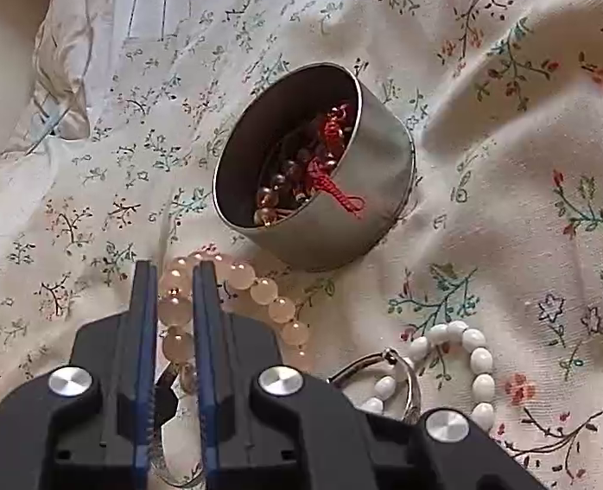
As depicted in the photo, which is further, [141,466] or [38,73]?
[38,73]

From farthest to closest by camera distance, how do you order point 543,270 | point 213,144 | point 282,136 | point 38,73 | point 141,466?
point 38,73, point 213,144, point 282,136, point 543,270, point 141,466

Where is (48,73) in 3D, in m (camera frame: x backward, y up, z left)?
(-0.841, 0.305, 0.449)

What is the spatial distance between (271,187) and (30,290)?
33.3 cm

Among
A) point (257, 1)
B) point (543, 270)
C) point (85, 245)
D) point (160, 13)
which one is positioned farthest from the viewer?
point (160, 13)

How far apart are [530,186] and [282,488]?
152mm

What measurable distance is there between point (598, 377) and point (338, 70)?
0.188 metres

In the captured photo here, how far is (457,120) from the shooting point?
23.0 centimetres

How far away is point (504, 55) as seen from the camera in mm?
196

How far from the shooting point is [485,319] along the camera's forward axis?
18.4 centimetres

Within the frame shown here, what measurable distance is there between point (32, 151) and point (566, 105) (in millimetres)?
729

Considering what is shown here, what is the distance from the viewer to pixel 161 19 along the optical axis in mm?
695

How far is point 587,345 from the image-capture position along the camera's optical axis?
15.2cm

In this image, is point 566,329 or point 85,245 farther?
point 85,245

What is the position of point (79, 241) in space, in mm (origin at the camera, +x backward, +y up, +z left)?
(-515, 0, 227)

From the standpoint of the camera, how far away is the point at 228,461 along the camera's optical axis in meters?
0.071

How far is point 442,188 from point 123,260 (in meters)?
0.297

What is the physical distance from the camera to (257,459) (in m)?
0.073

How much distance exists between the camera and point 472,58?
22.9 cm

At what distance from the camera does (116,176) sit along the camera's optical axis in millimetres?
569

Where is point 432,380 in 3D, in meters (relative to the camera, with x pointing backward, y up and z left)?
(-0.192, -0.051, -0.050)

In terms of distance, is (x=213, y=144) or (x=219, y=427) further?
(x=213, y=144)

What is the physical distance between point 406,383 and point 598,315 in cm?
7.8
